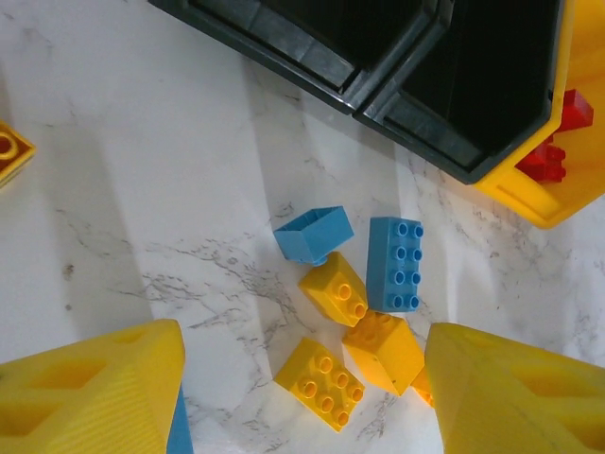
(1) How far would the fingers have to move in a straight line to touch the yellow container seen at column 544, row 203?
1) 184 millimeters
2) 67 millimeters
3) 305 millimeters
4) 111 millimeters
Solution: 3)
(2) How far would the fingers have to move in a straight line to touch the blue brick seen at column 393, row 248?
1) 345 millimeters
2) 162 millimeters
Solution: 2)
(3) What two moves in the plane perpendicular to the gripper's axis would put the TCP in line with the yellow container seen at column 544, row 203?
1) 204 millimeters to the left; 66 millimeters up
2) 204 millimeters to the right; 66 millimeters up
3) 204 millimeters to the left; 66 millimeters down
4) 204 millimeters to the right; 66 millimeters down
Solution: 4)
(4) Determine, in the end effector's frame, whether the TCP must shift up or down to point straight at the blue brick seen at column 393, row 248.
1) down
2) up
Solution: 1)
